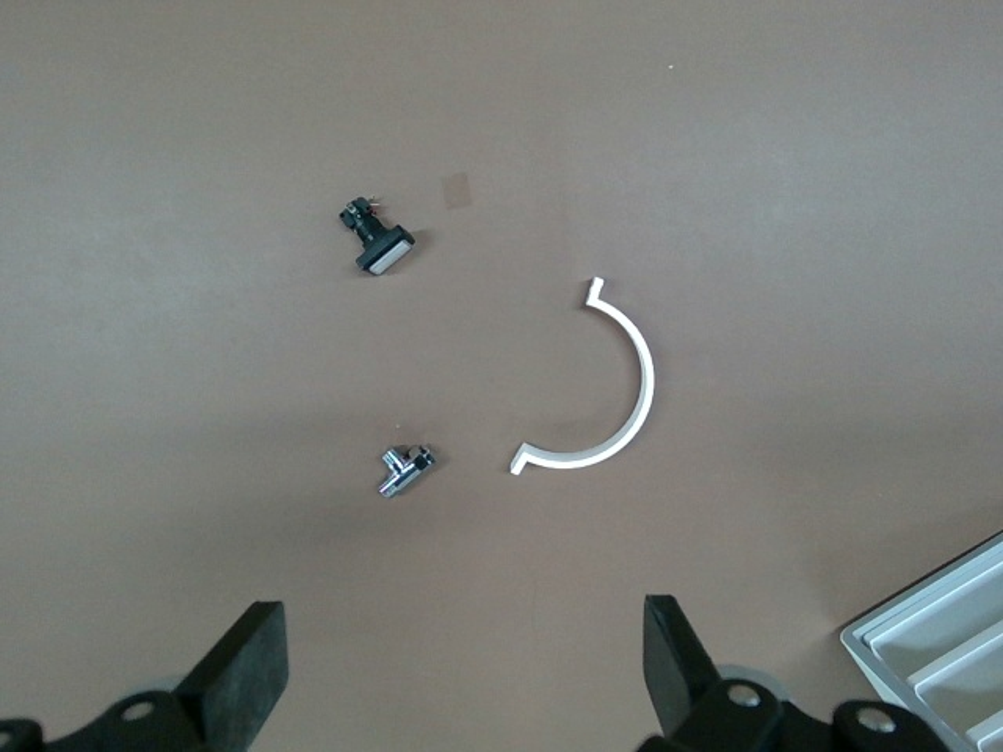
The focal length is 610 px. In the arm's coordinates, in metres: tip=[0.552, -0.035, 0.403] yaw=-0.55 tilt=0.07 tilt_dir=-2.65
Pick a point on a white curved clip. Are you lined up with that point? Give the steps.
White curved clip: at (561, 461)
Spot straight below the gripper: (512, 382)
Gap right in the image ≈ 0.044 m
Gap up in the image ≈ -0.072 m
Image right, in the arm's axes = (cos(yaw), sin(yaw)) = (cos(-0.55), sin(-0.55)) = (0.853, -0.523)
Image up, in the arm's axes = (-sin(yaw), cos(yaw)) = (0.523, 0.853)
Move = gap right · image right + gap up · image up = 0.044 · (0.853, -0.523) + (-0.072) · (0.523, 0.853) = (0.000, -0.084) m
Goal = tip + move = (0.552, -0.035) + (0.000, -0.084) = (0.552, -0.119) m
Length of the move = √(0.000² + (-0.084)²) = 0.084 m
Lined up (within 0.02 m)? 0.084 ≥ 0.02, so no
